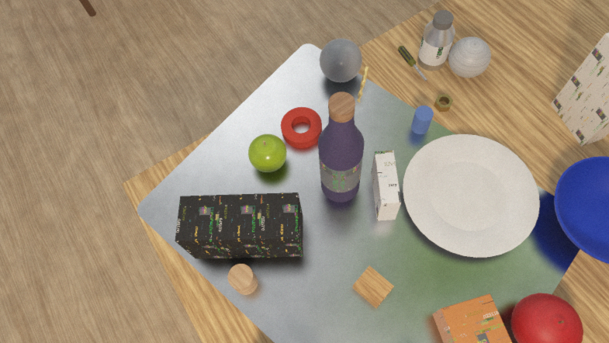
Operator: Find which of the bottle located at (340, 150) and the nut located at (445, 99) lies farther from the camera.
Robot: The nut
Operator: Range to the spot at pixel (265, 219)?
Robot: 59.3 centimeters
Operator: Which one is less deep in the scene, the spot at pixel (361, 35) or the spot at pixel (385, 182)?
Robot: The spot at pixel (385, 182)
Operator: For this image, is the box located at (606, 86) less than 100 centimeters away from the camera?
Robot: Yes
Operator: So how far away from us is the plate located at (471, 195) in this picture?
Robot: 68.5 centimeters
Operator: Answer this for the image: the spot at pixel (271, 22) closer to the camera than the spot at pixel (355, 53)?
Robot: No
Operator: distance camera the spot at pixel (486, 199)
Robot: 68.2 centimeters
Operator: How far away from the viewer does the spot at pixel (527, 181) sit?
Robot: 67.8 centimeters
